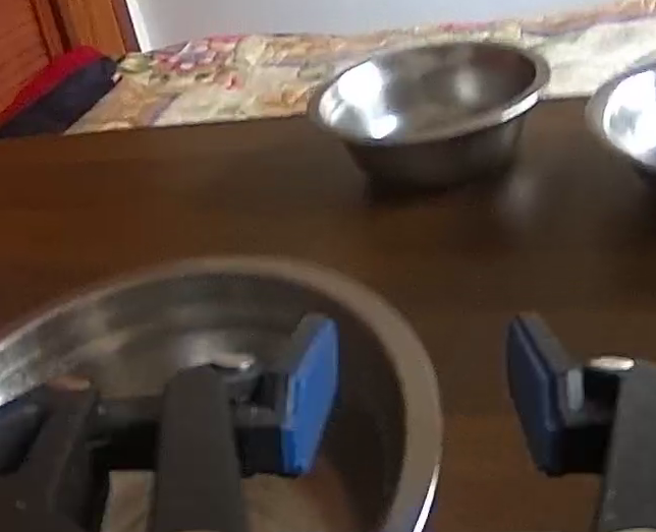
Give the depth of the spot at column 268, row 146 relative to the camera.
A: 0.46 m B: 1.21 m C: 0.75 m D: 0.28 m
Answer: A: 0.46 m
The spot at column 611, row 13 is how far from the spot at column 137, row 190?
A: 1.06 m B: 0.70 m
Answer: A: 1.06 m
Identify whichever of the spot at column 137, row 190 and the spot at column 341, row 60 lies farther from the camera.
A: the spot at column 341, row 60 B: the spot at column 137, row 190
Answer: A: the spot at column 341, row 60
